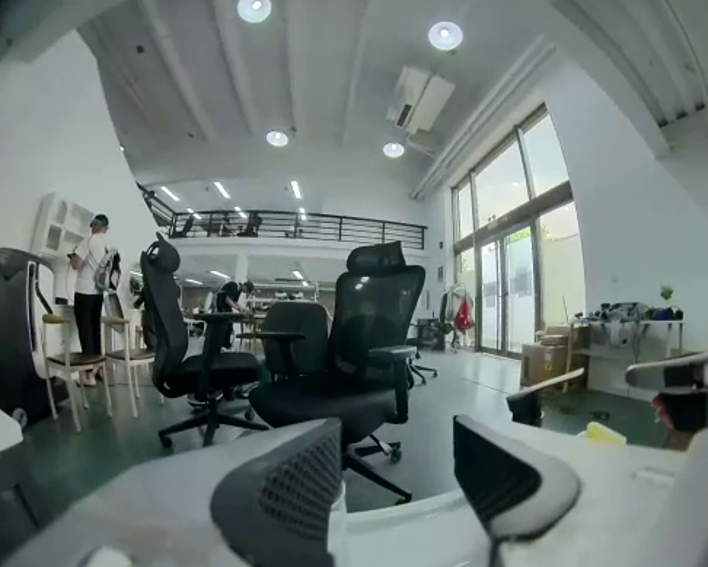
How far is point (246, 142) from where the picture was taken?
5.70 meters.
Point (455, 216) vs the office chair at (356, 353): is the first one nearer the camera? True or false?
False.
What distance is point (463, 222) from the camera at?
4.94 meters.
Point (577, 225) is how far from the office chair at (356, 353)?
3.31 meters.
